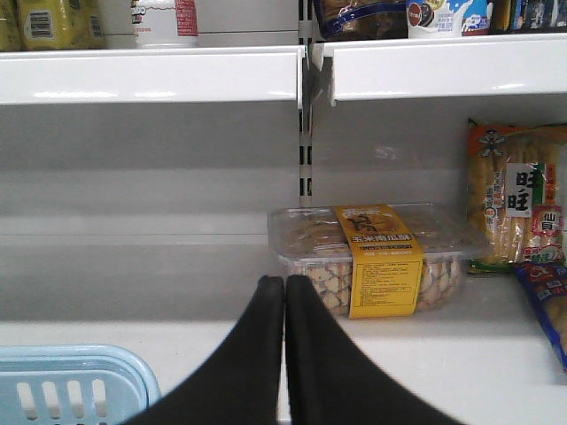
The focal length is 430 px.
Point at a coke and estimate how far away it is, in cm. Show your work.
Location: (165, 23)
Edges: (132, 24), (197, 24)
Size in pixels = 197 - 132 = 65 px
True size ≈ 5.1 cm
Distance from the camera = focal length · true size / size in pixels = 430 · 5.1 / 65 = 33.7 cm
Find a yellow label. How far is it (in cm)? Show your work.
Location: (380, 257)
Edges: (353, 263), (422, 254)
Size in pixels = √((422 - 353)² + (263 - 254)²) = 70 px
True size ≈ 7.2 cm
Distance from the camera = focal length · true size / size in pixels = 430 · 7.2 / 70 = 44.2 cm
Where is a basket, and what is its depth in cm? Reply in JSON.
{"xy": [79, 367], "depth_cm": 30.8}
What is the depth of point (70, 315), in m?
0.530
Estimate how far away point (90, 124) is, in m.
0.644
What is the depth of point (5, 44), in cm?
44.2
